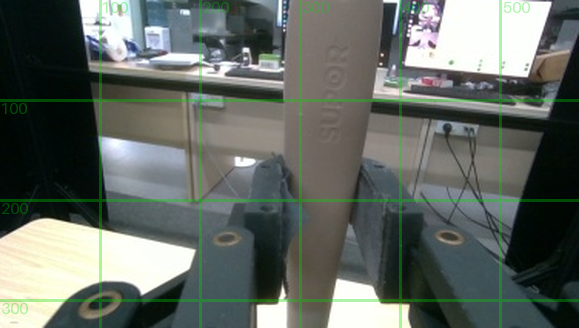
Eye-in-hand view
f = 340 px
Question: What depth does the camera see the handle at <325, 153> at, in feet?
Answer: 0.3ft.

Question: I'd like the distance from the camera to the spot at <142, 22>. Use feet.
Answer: 11.9ft.

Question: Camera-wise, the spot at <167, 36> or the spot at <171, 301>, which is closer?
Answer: The spot at <171, 301>.

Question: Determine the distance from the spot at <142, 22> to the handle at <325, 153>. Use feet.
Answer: 13.8ft.

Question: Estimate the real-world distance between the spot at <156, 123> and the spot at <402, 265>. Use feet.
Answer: 6.0ft.

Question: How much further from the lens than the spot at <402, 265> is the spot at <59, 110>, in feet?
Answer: 4.1ft.

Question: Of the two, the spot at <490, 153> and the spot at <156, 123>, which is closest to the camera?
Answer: The spot at <490, 153>.

